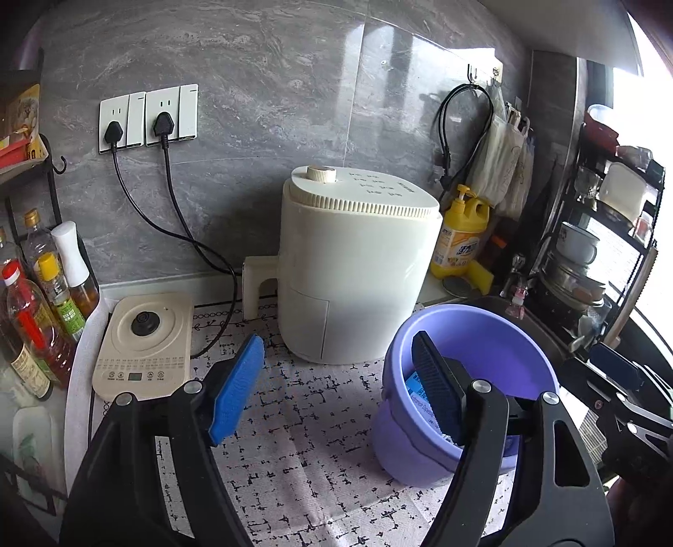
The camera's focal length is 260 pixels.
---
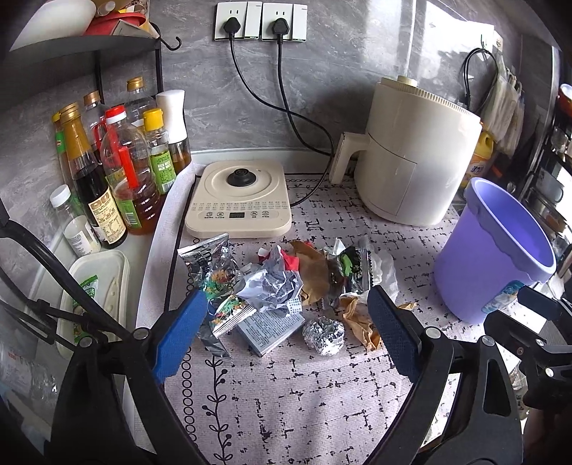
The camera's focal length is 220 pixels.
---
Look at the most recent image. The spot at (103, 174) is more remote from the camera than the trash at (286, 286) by 3 cm.
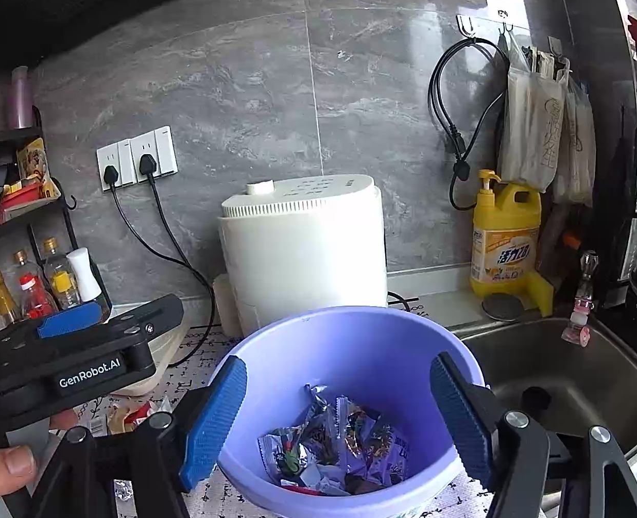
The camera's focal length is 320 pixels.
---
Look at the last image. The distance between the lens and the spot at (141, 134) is 49 cm.
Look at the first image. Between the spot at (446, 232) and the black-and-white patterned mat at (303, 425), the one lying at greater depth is the spot at (446, 232).
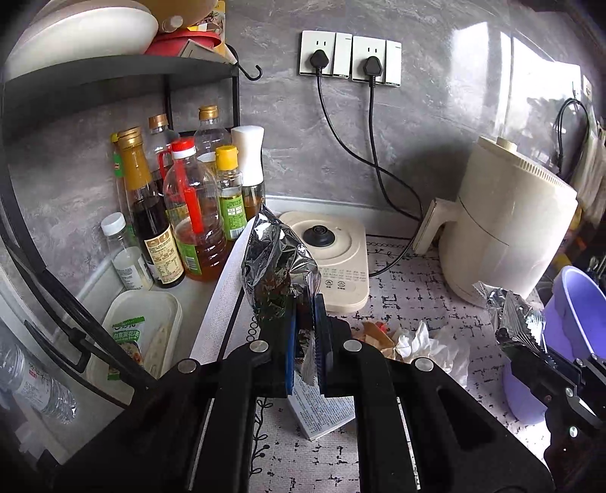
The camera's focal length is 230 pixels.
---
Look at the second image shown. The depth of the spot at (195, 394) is 17 cm.
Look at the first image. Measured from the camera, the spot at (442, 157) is 52 cm away.
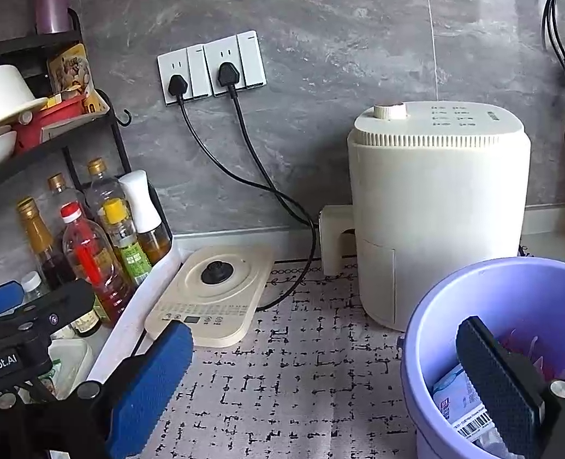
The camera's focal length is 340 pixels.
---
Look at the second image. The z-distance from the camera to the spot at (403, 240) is 37 cm.
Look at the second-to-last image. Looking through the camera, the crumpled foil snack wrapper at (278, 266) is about 13 cm away.
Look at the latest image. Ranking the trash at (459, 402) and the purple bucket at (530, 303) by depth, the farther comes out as the purple bucket.
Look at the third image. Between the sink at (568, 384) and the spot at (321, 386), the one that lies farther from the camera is the sink at (568, 384).
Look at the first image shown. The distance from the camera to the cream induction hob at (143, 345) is 31 cm.
